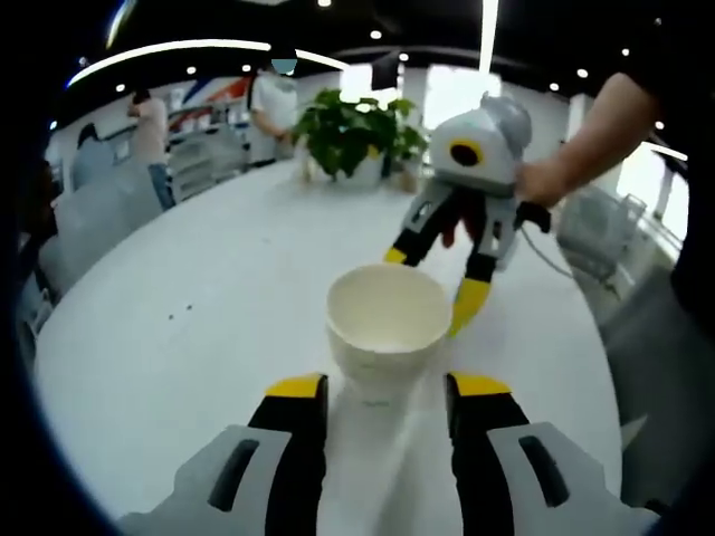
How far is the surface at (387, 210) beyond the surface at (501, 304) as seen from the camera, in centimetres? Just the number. 24.4
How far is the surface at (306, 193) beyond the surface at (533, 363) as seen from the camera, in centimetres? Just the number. 41.1
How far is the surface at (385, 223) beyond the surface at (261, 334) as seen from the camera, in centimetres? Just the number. 24.8
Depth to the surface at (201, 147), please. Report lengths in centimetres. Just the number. 150.1
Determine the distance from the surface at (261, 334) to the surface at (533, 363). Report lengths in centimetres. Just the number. 32.2
